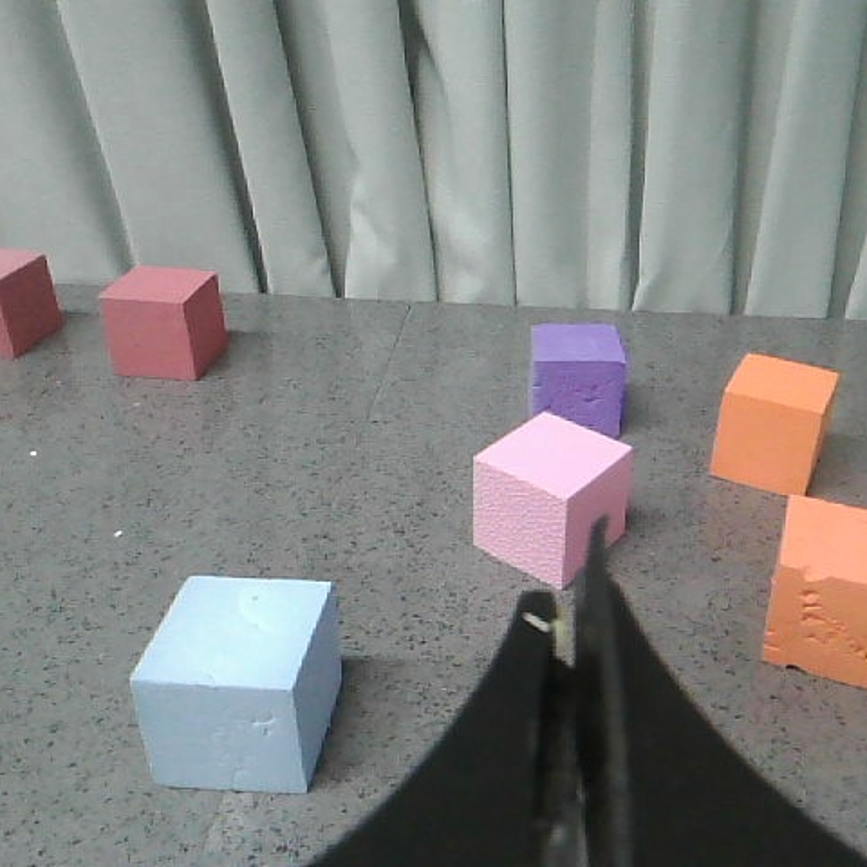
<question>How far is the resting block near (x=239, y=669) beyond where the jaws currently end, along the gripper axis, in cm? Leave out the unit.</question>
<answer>17.9</answer>
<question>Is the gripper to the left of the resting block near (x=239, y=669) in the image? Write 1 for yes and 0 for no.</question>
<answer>0</answer>
